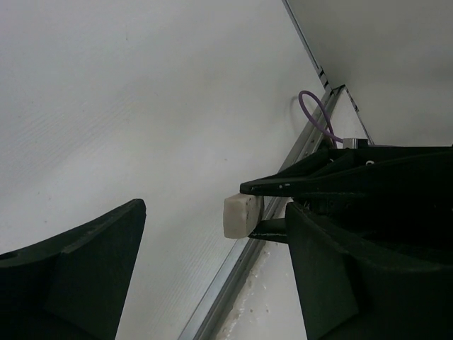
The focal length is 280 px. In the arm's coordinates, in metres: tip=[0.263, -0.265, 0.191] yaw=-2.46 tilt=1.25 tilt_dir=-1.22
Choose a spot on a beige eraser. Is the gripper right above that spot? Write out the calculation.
Beige eraser: at (243, 209)
Where the gripper would land: (213, 205)
Offset right in the image ≈ 0.007 m
Offset up in the image ≈ -0.003 m
Image right, in the arm's axes = (cos(yaw), sin(yaw)) = (cos(-2.46), sin(-2.46)) = (-0.777, -0.630)
Image up, in the arm's axes = (-sin(yaw), cos(yaw)) = (0.630, -0.777)
Move = offset right × image right + offset up × image up = 0.007 × (-0.777, -0.630) + (-0.003) × (0.630, -0.777) = (-0.007, -0.002) m
New position = tip + move = (0.263, -0.265) + (-0.007, -0.002) = (0.256, -0.267) m
Length of the move = √((-0.007)² + (-0.002)²) = 0.007 m
Lined up (within 0.02 m)? 0.007 < 0.02, so yes
